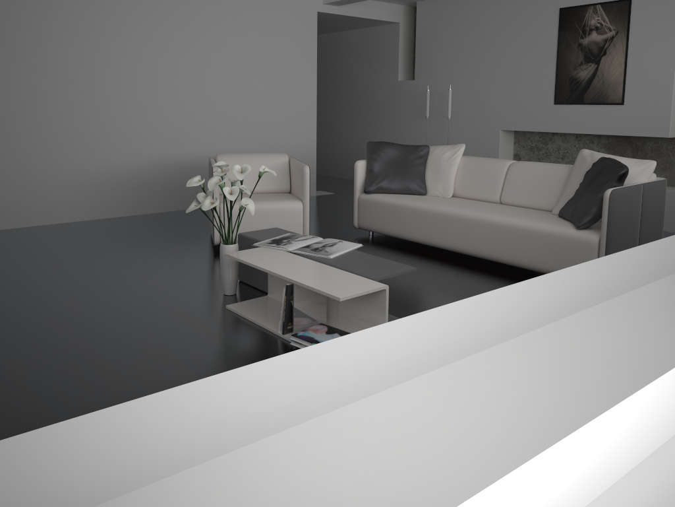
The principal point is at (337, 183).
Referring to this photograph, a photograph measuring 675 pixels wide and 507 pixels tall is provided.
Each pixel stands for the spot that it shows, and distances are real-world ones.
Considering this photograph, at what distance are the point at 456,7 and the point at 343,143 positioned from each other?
2.82 metres

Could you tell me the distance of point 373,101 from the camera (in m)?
8.46

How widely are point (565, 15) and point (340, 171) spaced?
4.21 meters

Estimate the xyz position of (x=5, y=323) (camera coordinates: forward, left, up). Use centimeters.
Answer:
(299, 171, -72)

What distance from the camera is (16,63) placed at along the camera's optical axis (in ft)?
16.8

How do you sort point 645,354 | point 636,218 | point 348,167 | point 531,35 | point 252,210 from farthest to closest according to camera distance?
point 348,167 → point 531,35 → point 636,218 → point 252,210 → point 645,354

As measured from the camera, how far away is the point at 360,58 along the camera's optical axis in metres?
8.61

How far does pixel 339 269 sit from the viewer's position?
2.96 metres

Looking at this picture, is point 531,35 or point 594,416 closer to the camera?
point 594,416

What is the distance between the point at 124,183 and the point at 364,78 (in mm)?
4050

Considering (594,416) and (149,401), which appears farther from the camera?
(149,401)

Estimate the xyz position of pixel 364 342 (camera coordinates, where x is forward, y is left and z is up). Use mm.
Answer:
(640, -29, -175)

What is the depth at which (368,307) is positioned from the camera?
2.77 metres

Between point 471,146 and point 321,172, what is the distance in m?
3.12

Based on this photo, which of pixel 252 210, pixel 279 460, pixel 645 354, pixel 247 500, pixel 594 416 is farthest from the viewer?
pixel 252 210

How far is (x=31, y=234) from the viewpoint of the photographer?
5.04 meters

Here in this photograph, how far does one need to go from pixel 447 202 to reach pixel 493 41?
118 inches

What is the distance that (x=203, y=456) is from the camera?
1.41 feet

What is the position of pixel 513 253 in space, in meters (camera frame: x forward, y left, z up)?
(3.92, -1.19, -0.47)

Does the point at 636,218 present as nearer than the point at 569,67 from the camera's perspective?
Yes

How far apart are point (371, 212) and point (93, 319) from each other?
98.3 inches

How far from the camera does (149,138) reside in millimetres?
5947

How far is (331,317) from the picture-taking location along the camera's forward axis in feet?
9.81
